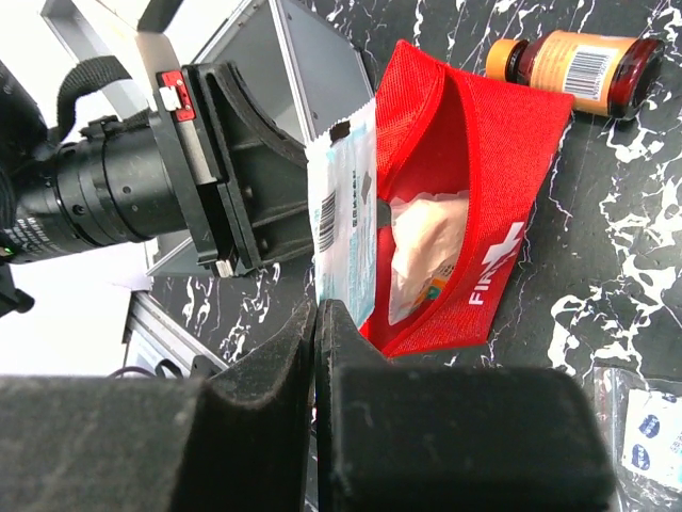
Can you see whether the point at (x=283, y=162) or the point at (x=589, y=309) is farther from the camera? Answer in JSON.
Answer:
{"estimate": "point at (x=589, y=309)"}
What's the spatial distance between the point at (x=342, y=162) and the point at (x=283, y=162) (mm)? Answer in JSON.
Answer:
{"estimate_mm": 95}
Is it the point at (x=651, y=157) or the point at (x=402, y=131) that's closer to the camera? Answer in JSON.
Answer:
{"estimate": "point at (x=402, y=131)"}
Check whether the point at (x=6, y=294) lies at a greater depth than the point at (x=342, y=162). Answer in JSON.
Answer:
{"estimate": true}
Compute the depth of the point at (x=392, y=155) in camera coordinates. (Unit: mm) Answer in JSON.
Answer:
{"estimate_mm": 210}
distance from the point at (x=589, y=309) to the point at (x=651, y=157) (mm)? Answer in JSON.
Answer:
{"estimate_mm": 102}
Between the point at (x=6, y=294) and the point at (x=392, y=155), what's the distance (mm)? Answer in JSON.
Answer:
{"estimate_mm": 201}
